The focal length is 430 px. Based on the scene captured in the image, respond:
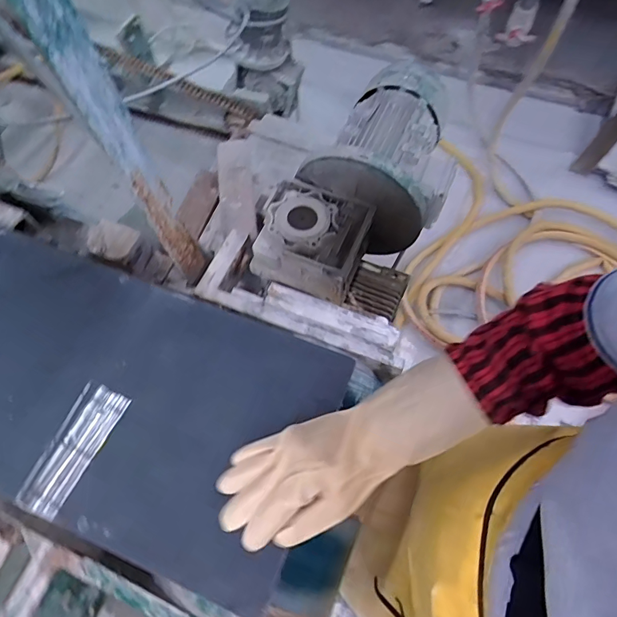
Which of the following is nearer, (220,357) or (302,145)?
(220,357)

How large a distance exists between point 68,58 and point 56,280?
1.018 feet

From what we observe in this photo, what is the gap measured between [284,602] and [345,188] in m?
0.499

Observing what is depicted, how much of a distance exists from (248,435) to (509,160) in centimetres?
176.8

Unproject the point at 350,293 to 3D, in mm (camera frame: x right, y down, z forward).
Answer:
(66, -23, 667)

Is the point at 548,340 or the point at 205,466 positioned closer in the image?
the point at 548,340

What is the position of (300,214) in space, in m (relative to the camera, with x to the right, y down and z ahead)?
(-0.011, -0.124, 0.563)

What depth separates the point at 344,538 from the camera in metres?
0.521

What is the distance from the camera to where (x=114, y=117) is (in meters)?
0.418

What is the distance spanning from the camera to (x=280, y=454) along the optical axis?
434 mm

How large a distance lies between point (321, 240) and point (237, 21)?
879 mm

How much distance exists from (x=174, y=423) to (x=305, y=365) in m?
0.172

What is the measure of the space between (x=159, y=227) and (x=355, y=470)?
0.390 metres

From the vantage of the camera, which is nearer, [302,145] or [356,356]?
[356,356]

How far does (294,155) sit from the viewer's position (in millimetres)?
1067

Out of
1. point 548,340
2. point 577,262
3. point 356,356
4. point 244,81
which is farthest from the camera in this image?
point 577,262

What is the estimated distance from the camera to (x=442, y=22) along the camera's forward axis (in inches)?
89.34

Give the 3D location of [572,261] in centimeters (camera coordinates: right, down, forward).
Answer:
(93.8, -16.6, 151.1)

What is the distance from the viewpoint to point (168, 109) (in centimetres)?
162.0

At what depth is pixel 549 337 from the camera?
13.16 inches

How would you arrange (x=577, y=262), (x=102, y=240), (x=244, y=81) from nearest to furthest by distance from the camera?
(x=102, y=240) < (x=244, y=81) < (x=577, y=262)

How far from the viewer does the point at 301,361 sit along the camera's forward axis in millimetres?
533

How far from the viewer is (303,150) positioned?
42.02 inches
